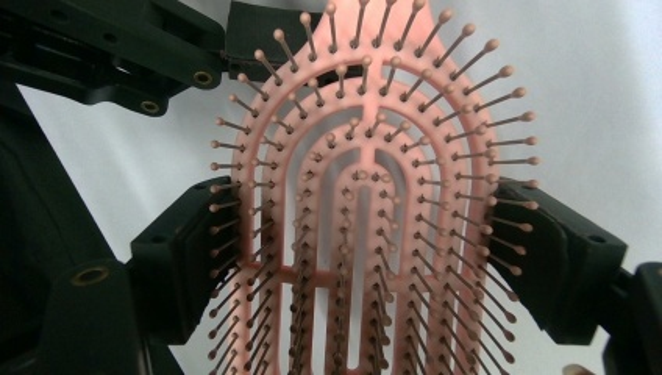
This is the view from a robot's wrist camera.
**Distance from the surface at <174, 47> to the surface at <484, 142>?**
8.0 centimetres

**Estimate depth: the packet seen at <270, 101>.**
I'd need a view that shows the packet, and this one doesn't.

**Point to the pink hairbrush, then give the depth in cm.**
<367, 196>, 8.0 centimetres

